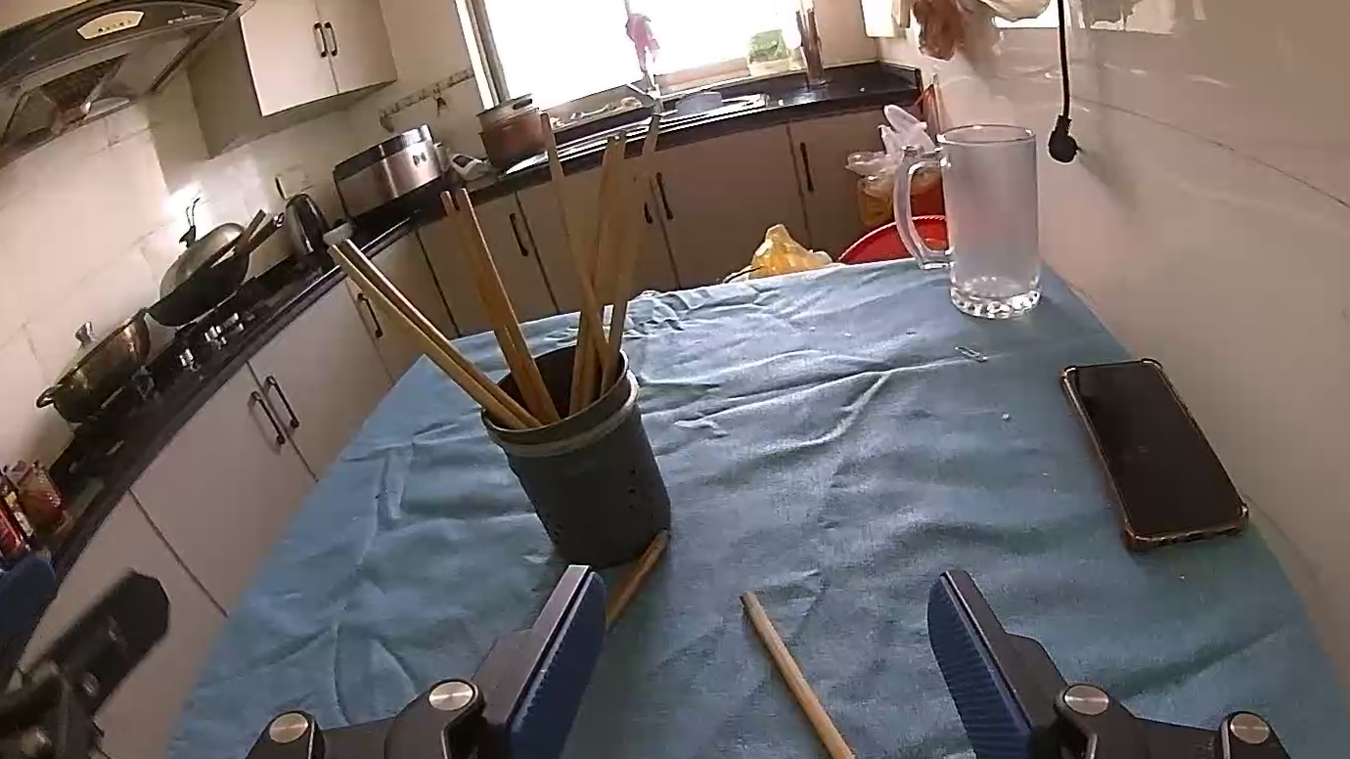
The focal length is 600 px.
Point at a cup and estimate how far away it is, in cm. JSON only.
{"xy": [984, 160], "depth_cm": 40.7}
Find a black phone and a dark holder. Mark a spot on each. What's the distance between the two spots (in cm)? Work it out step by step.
Black phone: at (1169, 487), depth ≈ 27.8 cm
Dark holder: at (588, 474), depth ≈ 28.8 cm
Offset across the image ≈ 31.2 cm
Depth offset = 28.8 − 27.8 = 1.0 cm
Total distance = √(offset across the image² + depth offset²) = √(31.2² + 1.0²) = 31.2 cm
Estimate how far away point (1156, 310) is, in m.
0.512
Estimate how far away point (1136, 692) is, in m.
0.201
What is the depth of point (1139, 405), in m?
0.335
